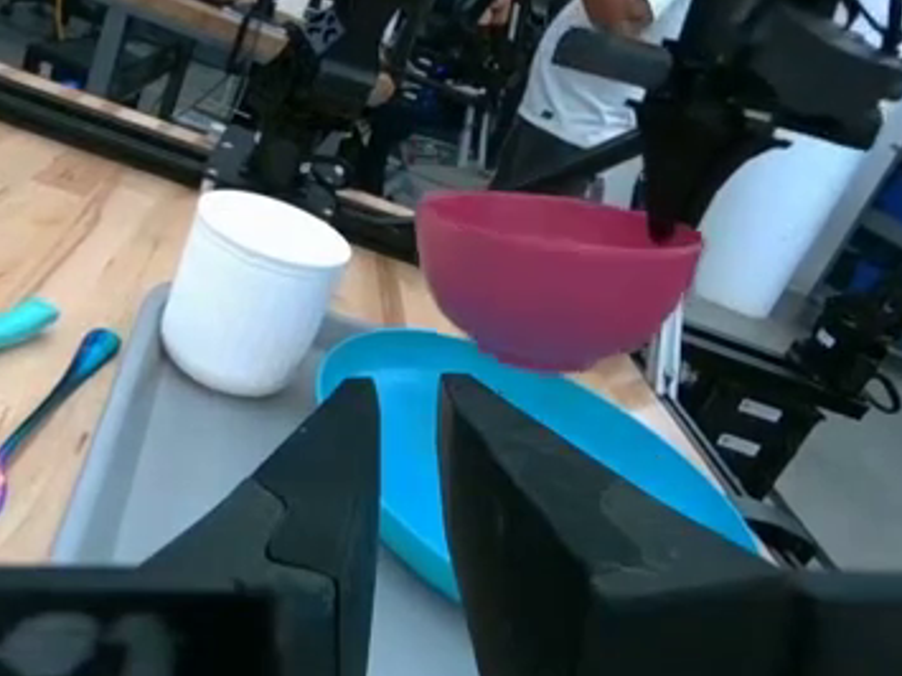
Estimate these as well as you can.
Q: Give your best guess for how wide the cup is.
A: 8.0 centimeters
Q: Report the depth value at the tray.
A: 40.3 centimeters
